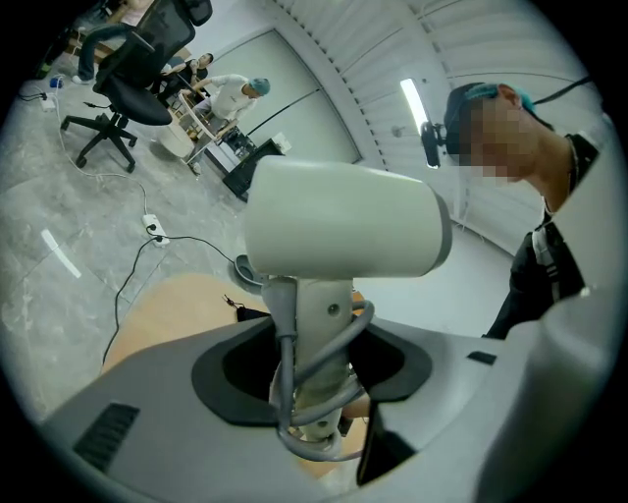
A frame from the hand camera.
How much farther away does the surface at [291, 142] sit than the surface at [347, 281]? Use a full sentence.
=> Behind the surface at [347, 281], at a greater camera distance, sits the surface at [291, 142], by 8.1ft.
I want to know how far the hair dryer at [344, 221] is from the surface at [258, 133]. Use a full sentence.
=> The real-world distance between the hair dryer at [344, 221] and the surface at [258, 133] is approximately 10.7ft.
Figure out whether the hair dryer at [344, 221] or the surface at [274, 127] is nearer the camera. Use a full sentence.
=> The surface at [274, 127] and the hair dryer at [344, 221] differ in depth, and the closer of them is the hair dryer at [344, 221].
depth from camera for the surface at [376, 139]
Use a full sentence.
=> From the viewpoint of this photo, the surface at [376, 139] is 8.7ft away.
